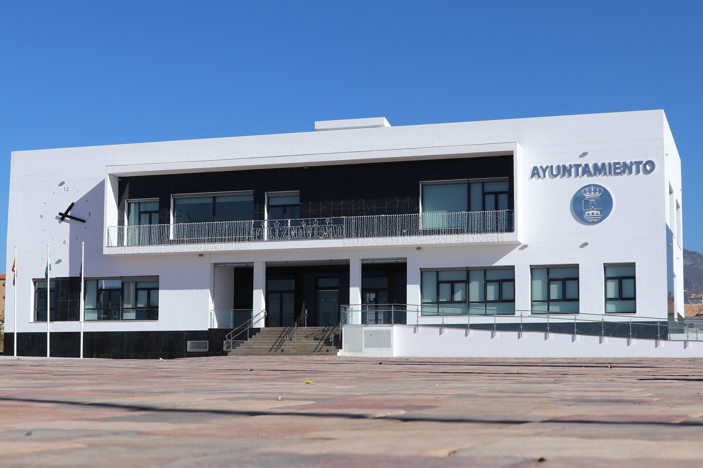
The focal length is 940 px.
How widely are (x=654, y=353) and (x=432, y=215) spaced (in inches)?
381

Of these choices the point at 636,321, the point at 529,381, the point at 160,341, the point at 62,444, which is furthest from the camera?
the point at 160,341

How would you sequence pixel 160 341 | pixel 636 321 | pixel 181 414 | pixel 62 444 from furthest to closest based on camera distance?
1. pixel 160 341
2. pixel 636 321
3. pixel 181 414
4. pixel 62 444

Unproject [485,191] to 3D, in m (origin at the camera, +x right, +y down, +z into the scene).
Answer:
(5.13, -1.62, 36.39)

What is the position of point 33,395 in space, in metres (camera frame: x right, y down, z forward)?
(-3.00, 1.52, 8.73)

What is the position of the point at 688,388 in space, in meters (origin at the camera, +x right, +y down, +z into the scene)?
(3.82, 1.75, 10.67)

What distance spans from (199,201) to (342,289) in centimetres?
714

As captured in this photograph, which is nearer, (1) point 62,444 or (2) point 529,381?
(1) point 62,444

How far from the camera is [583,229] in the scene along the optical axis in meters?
35.0

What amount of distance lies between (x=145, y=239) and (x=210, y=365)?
770 inches

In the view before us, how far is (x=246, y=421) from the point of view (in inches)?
224

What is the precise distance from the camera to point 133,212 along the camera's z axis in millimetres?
40408

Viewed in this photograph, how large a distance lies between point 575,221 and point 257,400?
28.8 m

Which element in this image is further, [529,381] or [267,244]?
[267,244]

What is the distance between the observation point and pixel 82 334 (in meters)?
38.0

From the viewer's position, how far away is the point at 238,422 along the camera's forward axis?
5.61 metres

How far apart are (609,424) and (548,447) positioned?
1531mm

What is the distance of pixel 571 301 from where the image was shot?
34.9 meters

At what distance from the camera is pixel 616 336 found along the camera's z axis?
1300 inches

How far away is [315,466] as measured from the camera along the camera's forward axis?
3312 mm

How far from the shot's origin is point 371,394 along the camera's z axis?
931cm

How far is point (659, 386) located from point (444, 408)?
5.03 m
